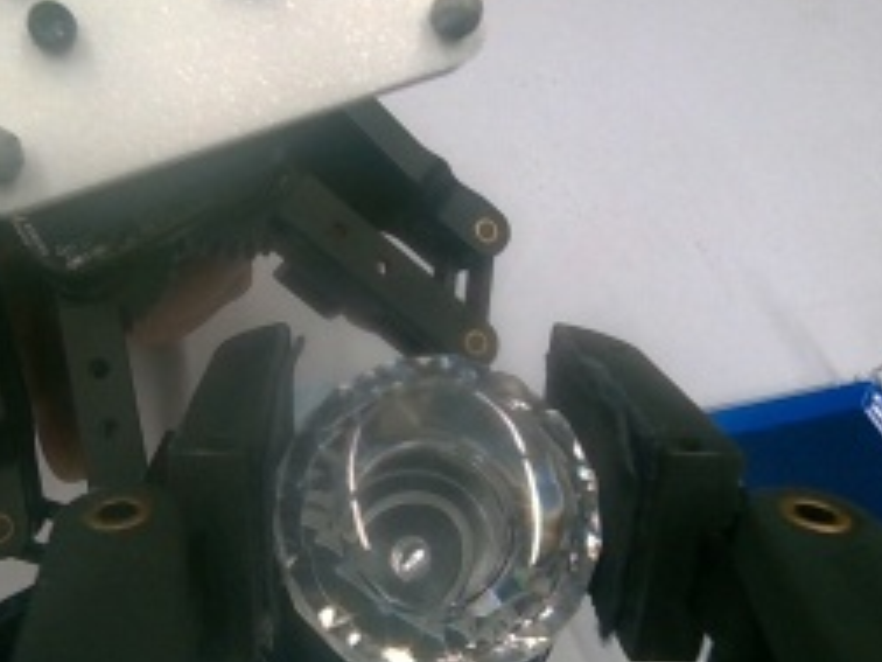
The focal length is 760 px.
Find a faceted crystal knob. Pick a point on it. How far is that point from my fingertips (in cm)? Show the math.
Where the fingertips would meet: at (419, 412), depth ≈ 11.2 cm
Faceted crystal knob: at (470, 520), depth ≈ 8.1 cm
Ahead = object depth - fingertip depth = 8.1 - 11.2 = -3.1 cm
Right of the fingertips ≈ 0.3 cm
Down from the fingertips ≈ 1.0 cm
Straight-line distance = sqrt(ahead^2 + right^2 + down^2) = sqrt((-3.1)^2 + 0.3^2 + 1.0^2) = 3.3 cm
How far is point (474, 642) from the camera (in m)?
0.08
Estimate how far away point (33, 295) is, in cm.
13.2
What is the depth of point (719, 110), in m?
0.34
